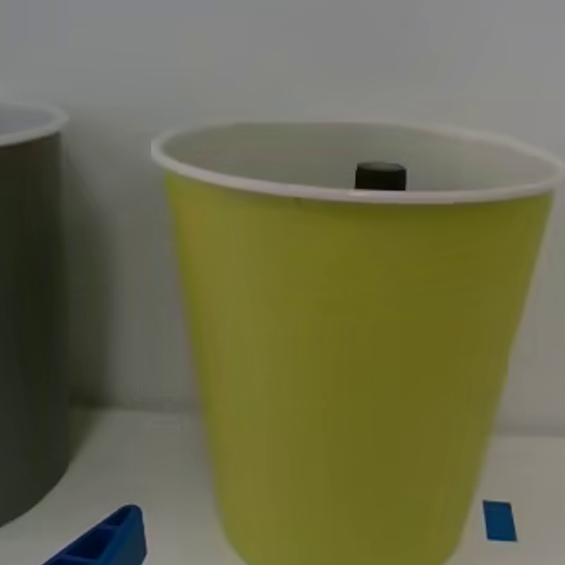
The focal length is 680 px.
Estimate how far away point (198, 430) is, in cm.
50.5
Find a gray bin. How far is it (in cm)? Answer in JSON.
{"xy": [11, 289], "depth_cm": 35.5}
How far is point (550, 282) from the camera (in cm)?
48.1
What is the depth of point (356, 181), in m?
0.392
